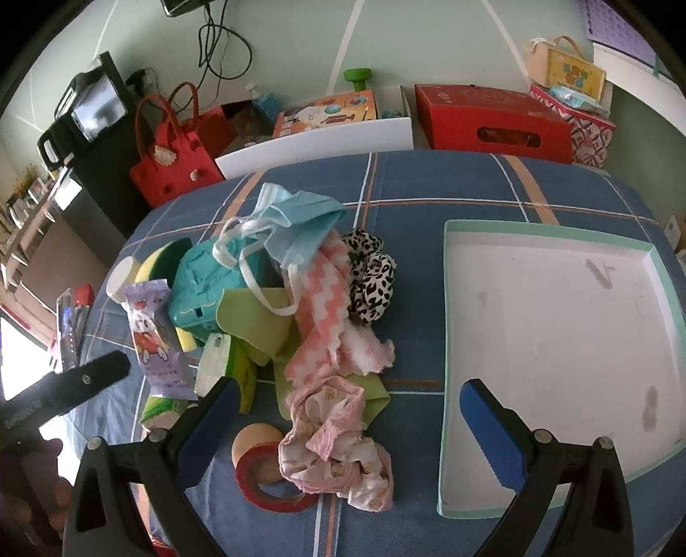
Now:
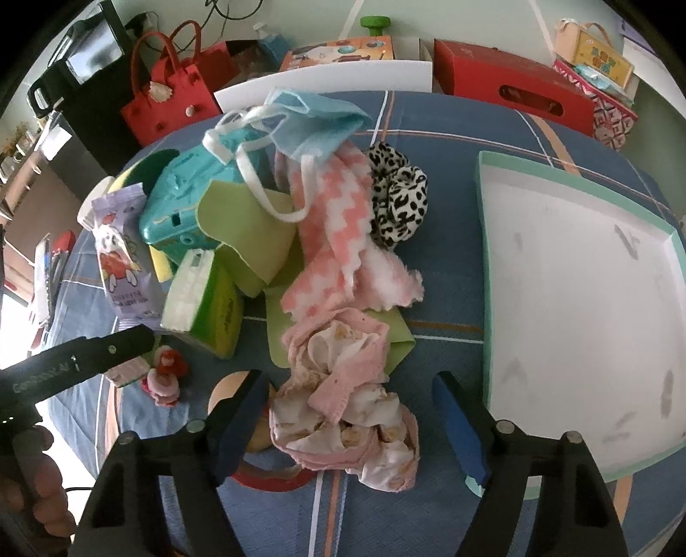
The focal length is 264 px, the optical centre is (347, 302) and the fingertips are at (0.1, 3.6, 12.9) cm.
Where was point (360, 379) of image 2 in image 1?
[342, 429]
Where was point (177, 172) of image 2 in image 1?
[193, 268]
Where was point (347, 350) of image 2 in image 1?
[334, 407]
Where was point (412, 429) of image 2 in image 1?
[386, 463]
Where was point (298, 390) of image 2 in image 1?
[298, 437]
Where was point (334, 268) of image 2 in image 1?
[322, 345]
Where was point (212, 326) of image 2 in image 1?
[233, 391]
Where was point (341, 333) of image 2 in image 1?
[330, 394]
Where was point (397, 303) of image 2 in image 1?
[371, 370]
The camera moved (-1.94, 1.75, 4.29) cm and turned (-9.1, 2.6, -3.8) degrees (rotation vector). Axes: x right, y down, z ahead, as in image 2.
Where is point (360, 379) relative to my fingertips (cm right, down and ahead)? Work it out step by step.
Same point in image 1: (342, 429)
Lens distortion: small
With the camera's turn undone = (342, 429) rotated by (9.1, -2.6, 3.8) degrees = (324, 380)
Disparity in x = 324 - 360 = -36 px
Pixels from centre = 324 - 347 = -23 px
Depth = (focal length * move right - pixels from centre * move ahead) / disparity = (264 * (-1.94) - (-23) * 4.29) / (-36) = (-512.16 - (-98.67)) / (-36) = -413.49 / (-36) = 11.5 cm
Right of the camera = (x - centre x) * depth / focal length = (360 - 347) * 11.5 / 264 = 0.6 cm
Down from the camera = (y - centre y) * depth / focal length = (379 - 302) * 11.5 / 264 = 3.4 cm
From the fingertips = (right, down, depth) - fingertips = (0.6, 3.4, 11.5) - (0.1, 3.6, 12.9) = (0.5, -0.2, -1.4) cm
Is that point where the fingertips would close? yes
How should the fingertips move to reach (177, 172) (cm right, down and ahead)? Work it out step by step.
Same point in image 1: (193, 268)
Lens distortion: too large to triangulate
Estimated depth: about 11.9 cm
Right of the camera: about -10.1 cm
Down from the camera: about -7.7 cm
From the fingertips = (right, down, depth) - fingertips = (-10.1, -7.7, 11.9) - (0.1, 3.6, 12.9) = (-10.2, -11.3, -1.0) cm
Is that point where the fingertips would close? no
